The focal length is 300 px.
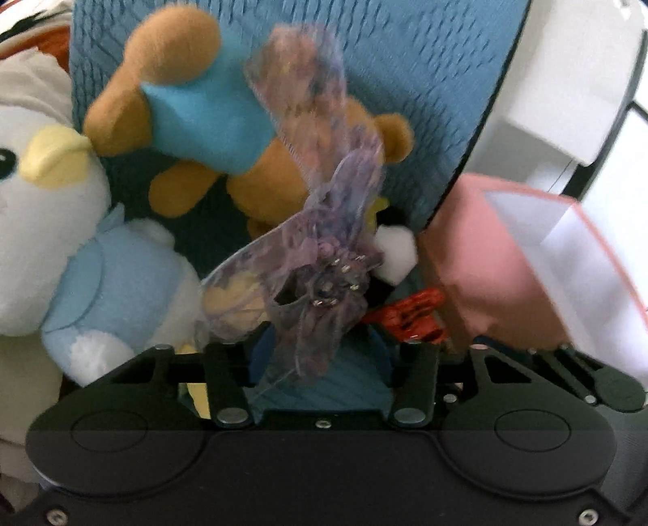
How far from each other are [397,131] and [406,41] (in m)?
0.08

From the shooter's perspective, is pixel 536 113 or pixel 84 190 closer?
pixel 84 190

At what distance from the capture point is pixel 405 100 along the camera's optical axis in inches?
8.77

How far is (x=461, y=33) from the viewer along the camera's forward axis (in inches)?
6.87

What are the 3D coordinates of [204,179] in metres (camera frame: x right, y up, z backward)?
(-0.085, 0.059, -0.196)

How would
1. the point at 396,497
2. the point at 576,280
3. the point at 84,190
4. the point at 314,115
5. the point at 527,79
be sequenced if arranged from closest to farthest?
the point at 396,497, the point at 84,190, the point at 314,115, the point at 527,79, the point at 576,280

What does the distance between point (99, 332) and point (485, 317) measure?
0.964 feet

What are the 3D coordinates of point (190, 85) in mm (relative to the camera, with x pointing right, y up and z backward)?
(-70, 93, -127)

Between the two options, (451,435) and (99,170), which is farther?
(99,170)

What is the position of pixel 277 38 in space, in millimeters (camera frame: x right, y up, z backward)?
(-25, 118, -126)

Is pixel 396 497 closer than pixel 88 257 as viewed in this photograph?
Yes

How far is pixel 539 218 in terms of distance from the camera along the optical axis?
15.63 inches

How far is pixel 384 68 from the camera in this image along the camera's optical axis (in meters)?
0.20

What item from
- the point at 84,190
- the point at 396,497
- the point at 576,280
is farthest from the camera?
the point at 576,280

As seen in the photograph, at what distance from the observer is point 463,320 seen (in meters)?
0.28

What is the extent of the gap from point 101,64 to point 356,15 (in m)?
0.20

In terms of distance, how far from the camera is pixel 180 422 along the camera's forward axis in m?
0.06

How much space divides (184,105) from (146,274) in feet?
0.31

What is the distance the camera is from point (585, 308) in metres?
0.38

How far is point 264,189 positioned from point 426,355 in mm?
149

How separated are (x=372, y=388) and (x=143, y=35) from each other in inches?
11.47

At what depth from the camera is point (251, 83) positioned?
0.14 metres

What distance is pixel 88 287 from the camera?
12.0 cm
